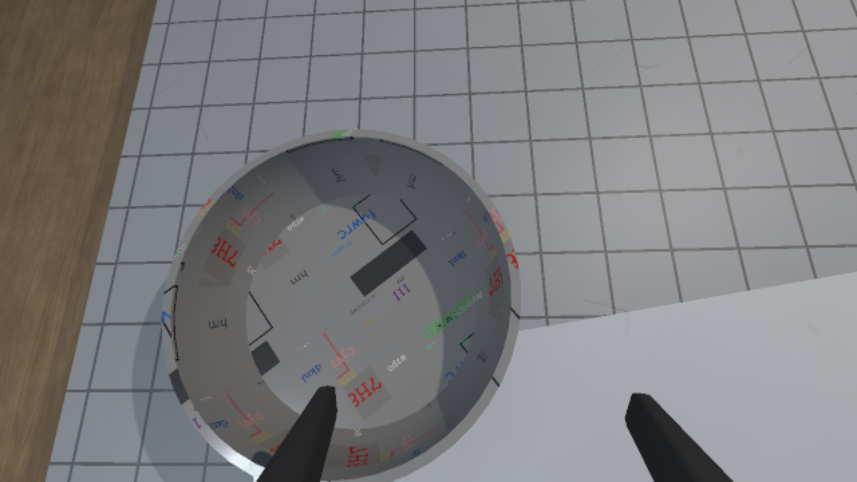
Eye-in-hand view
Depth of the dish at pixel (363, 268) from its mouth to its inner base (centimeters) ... 3.7 cm
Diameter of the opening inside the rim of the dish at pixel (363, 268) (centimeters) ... 12.8 cm
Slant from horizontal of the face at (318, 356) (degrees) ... 0°
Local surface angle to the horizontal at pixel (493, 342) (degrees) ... 76°
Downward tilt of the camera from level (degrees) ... 73°
